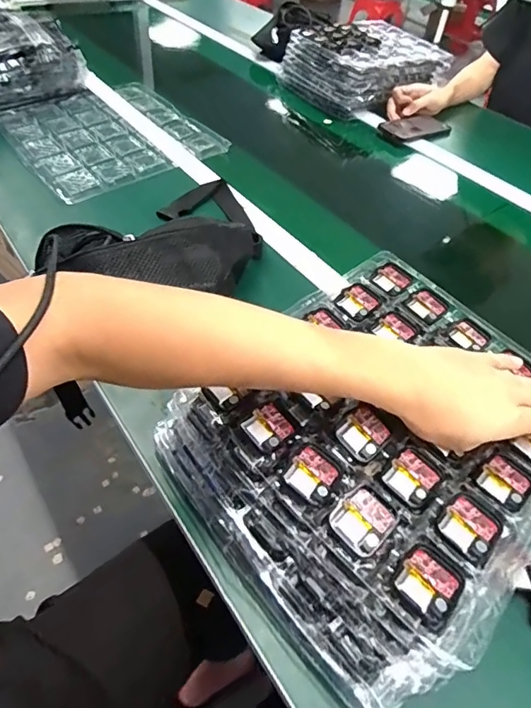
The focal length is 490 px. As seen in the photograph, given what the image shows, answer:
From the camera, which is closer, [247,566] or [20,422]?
[247,566]

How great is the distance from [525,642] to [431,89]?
0.97 m

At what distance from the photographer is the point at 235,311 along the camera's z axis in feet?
1.17

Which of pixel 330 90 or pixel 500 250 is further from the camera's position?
pixel 500 250

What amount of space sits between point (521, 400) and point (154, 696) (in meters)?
0.47

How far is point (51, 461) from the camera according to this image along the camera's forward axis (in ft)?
4.05

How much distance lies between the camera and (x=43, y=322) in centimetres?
29.7

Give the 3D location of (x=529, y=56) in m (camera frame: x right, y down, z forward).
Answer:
(0.619, -0.692, 1.044)

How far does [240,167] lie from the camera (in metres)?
0.83

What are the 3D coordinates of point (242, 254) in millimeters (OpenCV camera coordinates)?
(-28, -122, 582)

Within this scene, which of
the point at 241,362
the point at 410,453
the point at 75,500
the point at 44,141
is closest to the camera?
the point at 241,362

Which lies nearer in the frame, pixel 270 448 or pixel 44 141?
pixel 270 448

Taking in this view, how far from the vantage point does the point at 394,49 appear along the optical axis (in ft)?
3.29

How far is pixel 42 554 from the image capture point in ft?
3.72

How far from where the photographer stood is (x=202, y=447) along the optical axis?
16.49 inches

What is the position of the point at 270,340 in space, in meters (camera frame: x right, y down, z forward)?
(0.004, -0.011, 0.355)

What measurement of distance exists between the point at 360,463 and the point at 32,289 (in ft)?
0.88

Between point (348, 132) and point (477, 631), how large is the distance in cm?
94.0

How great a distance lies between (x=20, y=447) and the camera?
1238 millimetres

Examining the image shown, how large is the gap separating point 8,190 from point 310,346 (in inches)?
24.92

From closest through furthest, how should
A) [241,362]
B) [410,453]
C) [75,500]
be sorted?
1. [241,362]
2. [410,453]
3. [75,500]

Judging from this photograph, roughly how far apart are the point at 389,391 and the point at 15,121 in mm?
889

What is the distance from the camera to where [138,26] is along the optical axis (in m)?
1.50
